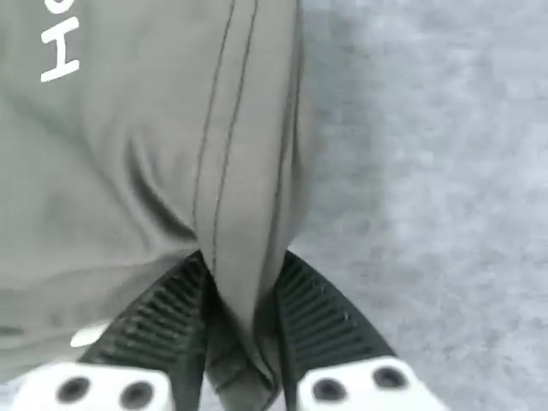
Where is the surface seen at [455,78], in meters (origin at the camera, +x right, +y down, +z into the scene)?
(0.083, -0.054, 0.174)

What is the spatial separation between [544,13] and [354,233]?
0.130m

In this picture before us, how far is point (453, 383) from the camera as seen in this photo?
8.02 inches

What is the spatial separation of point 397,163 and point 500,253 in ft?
0.237

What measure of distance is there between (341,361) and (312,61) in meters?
0.125

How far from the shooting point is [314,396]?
75 mm

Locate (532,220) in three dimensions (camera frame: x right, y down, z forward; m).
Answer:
(0.129, 0.010, 0.192)

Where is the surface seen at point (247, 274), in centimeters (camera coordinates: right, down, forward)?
(-0.7, 2.3, 11.9)

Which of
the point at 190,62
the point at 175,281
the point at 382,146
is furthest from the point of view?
the point at 382,146

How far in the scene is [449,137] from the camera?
0.180m

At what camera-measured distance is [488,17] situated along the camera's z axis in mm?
170

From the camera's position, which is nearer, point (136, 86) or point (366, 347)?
point (366, 347)

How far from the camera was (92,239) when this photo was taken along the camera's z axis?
14.9 cm

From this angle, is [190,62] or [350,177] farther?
[350,177]

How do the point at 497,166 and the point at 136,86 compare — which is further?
the point at 497,166

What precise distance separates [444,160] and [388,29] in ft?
0.211

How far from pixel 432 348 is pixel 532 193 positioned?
9.1cm

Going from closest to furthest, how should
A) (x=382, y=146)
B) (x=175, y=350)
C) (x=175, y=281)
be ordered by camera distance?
(x=175, y=350) < (x=175, y=281) < (x=382, y=146)

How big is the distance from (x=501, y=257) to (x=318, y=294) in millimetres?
135

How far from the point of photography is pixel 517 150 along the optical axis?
18.4 centimetres

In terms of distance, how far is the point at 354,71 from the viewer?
169 millimetres

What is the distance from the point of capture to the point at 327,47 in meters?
0.166

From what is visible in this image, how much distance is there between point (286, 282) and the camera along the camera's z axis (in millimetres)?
112
